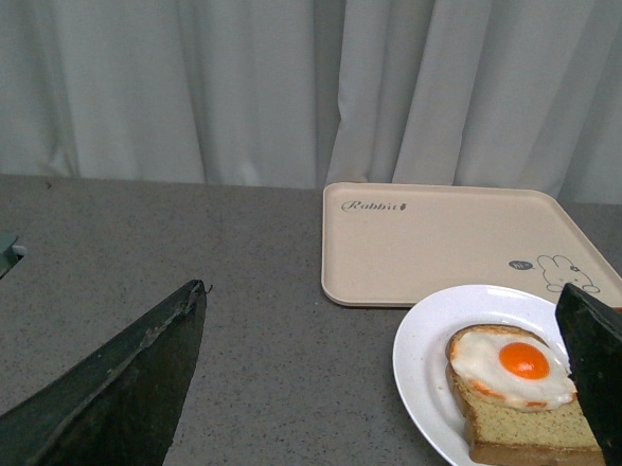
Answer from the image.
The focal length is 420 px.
Prompt: wrist camera vertical offset from the gripper's centerline to the plate @ (x=425, y=344)
Response: down by 0.246 m

Prompt: Is the plate @ (x=425, y=344) beyond where the jaws end up after a 0.46 m advance along their pointing direction?
Response: no

Prompt: distance left right from fingers to the plate @ (x=425, y=344)?
Response: right by 0.075 m

